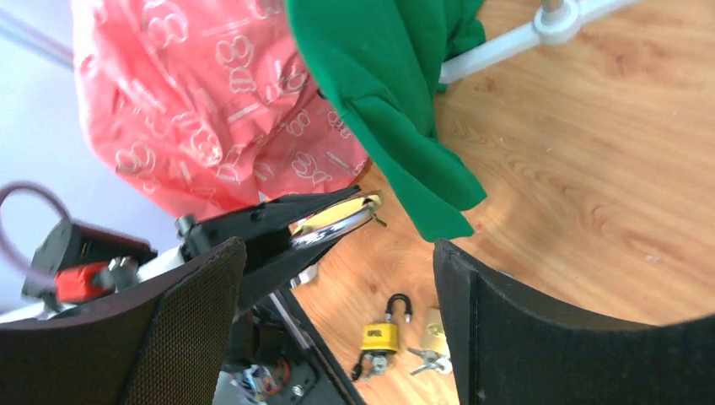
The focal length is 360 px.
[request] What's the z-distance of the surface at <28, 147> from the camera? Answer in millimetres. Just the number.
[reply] 523
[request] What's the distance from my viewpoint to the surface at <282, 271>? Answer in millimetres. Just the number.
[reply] 256
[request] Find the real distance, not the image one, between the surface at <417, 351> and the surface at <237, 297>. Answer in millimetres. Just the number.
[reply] 381
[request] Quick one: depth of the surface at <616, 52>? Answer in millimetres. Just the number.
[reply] 449
